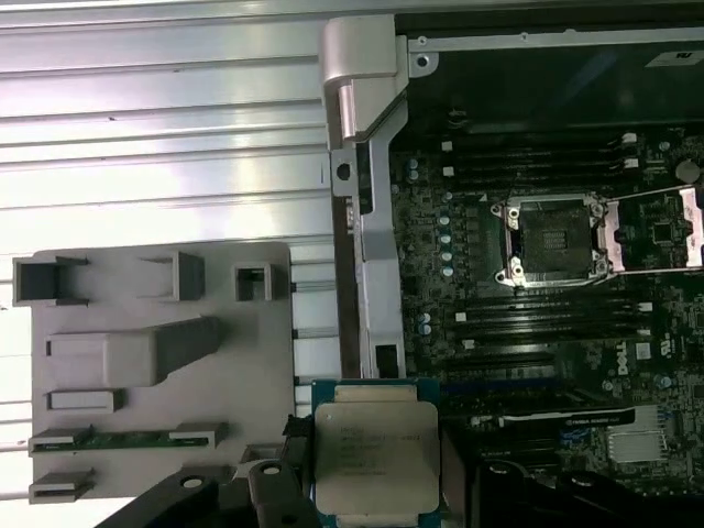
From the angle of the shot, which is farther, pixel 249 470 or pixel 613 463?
pixel 613 463

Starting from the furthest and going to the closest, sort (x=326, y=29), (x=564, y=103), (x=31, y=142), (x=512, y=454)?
(x=31, y=142) > (x=512, y=454) > (x=564, y=103) > (x=326, y=29)

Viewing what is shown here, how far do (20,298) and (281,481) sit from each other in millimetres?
326

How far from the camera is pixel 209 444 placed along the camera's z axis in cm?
33.6

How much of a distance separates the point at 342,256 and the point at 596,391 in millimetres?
236

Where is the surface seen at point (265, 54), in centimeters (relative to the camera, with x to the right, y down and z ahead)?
(-7.6, -18.9, 37.9)

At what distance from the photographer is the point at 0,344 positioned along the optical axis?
36.7 cm

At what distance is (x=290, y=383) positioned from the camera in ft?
1.195

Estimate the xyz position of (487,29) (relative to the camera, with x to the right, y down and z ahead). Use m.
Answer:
(0.066, -0.117, 0.209)

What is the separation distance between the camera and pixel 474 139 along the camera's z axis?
359 millimetres

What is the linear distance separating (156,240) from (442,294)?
246 millimetres

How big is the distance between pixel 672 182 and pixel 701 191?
24mm

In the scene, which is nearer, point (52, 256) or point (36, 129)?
point (52, 256)

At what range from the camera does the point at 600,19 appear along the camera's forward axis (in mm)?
210

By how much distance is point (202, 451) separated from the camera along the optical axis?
0.359 meters

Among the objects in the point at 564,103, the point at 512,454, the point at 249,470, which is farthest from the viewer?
the point at 512,454

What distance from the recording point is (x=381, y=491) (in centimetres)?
14.4

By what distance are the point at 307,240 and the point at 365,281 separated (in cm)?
17.8

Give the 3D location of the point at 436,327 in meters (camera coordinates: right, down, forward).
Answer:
(0.068, 0.047, 0.353)

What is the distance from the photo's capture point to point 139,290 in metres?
0.364

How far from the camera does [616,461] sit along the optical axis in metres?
0.346

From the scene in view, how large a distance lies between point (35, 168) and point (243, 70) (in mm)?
200

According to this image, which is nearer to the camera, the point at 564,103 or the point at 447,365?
the point at 564,103
